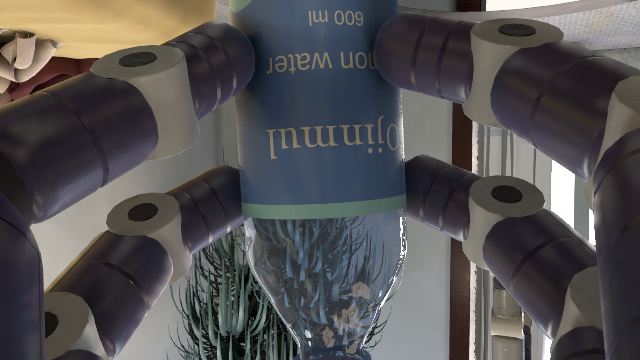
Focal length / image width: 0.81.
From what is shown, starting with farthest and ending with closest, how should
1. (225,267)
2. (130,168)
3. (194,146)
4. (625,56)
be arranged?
(194,146), (625,56), (225,267), (130,168)

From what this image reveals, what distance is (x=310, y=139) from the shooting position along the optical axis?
0.577ft

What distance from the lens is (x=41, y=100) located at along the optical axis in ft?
0.406

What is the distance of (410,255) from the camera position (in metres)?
3.078

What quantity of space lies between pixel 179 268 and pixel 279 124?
0.214 feet

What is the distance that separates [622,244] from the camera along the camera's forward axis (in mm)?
84

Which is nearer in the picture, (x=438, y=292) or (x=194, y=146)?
(x=438, y=292)

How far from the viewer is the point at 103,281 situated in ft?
0.519

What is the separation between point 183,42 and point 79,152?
53 millimetres

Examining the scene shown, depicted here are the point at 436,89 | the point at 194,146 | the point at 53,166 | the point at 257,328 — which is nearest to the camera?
the point at 53,166

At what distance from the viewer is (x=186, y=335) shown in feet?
10.480

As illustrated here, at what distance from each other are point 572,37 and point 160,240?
2.837 meters

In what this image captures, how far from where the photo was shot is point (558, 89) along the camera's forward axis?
127 mm

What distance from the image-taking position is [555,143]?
128 millimetres

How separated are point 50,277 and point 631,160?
8.453 ft

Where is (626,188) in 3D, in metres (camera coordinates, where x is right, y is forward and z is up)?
(0.055, 0.093, -0.002)

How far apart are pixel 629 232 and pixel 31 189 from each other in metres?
0.119

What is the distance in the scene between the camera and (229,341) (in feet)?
8.051

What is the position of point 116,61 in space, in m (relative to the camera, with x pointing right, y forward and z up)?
(-0.057, 0.147, 0.033)

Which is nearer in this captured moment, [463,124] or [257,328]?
[257,328]

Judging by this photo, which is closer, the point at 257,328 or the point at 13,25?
the point at 13,25

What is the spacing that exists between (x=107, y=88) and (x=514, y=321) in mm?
417

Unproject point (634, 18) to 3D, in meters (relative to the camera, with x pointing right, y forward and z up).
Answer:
(1.371, 2.269, 0.704)
